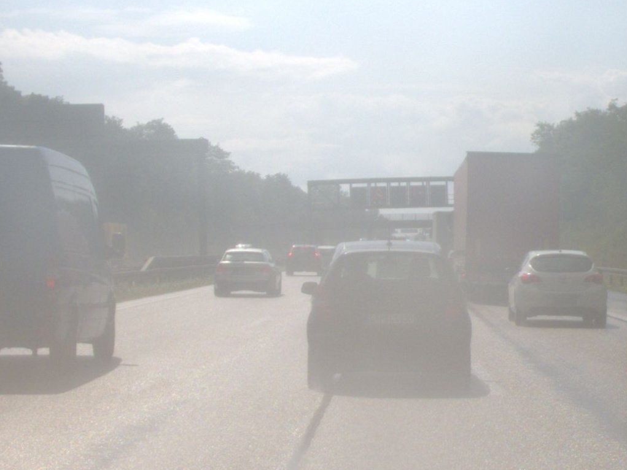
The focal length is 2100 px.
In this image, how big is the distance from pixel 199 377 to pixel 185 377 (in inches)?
6.3

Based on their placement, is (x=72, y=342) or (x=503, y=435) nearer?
(x=503, y=435)

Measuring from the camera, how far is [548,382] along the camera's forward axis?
23.5 m

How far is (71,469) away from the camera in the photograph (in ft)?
47.3

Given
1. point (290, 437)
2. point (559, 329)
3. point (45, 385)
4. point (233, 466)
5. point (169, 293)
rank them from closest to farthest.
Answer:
point (233, 466), point (290, 437), point (45, 385), point (559, 329), point (169, 293)

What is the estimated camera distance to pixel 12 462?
14.7 m

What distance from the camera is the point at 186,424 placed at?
1774 cm

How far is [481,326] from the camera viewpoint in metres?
21.3

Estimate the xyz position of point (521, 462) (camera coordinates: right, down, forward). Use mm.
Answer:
(1435, 1566, 14454)

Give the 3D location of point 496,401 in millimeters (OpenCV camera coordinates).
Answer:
(1775, 1608, 20376)

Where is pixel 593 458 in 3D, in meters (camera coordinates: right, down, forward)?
(2.01, 1.59, 15.02)

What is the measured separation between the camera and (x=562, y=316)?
4002 centimetres

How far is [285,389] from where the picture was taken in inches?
870

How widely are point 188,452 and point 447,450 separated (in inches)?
75.1

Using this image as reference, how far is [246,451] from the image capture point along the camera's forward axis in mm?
15388

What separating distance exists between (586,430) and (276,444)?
290cm

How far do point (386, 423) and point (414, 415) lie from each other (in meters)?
0.80

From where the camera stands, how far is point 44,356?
2424 centimetres

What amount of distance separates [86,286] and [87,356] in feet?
2.65

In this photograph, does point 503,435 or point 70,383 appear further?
point 70,383

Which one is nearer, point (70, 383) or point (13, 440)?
point (13, 440)

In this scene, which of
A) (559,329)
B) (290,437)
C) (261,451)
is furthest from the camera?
(559,329)

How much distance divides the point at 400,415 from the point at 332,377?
2.86m
